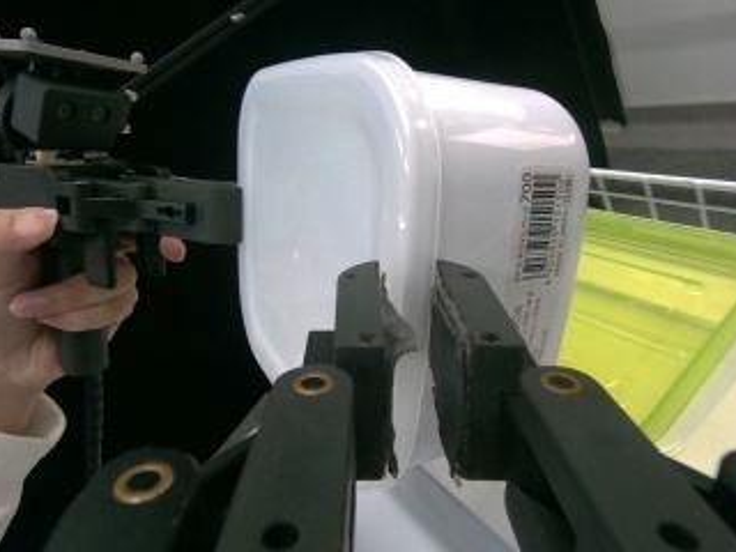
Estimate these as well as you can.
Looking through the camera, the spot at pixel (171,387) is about 1249 millimetres away.
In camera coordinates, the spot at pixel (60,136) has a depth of 233 millimetres.
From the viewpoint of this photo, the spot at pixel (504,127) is 134 millimetres away.
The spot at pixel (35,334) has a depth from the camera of 257 millimetres.
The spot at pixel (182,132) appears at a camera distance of 1104 millimetres.
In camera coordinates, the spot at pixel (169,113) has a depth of 1076 millimetres.
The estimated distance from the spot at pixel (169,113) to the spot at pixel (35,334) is 940 millimetres.
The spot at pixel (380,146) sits 117 millimetres from the camera.
